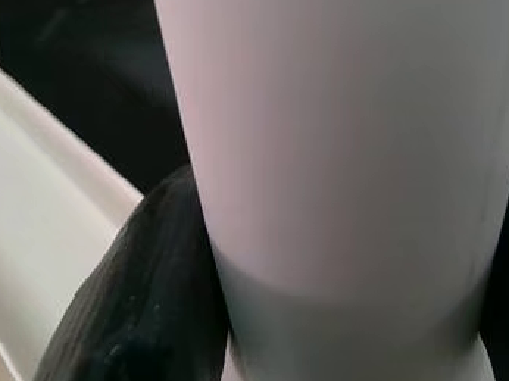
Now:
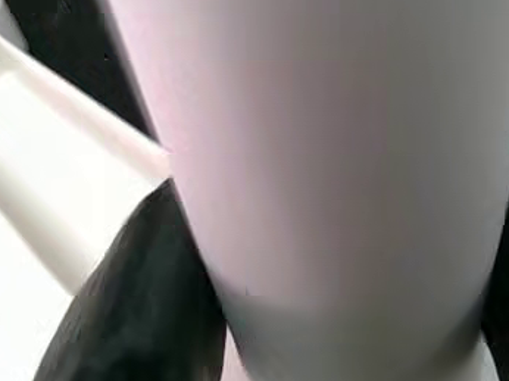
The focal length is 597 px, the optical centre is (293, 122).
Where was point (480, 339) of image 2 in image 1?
on the gripper
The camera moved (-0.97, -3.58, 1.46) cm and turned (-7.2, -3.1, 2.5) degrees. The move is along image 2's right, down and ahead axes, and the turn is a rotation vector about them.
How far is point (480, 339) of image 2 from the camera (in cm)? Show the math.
Match in image 1: it moves with the camera, so can't triangulate
Depth by eye ≈ 7.6 cm
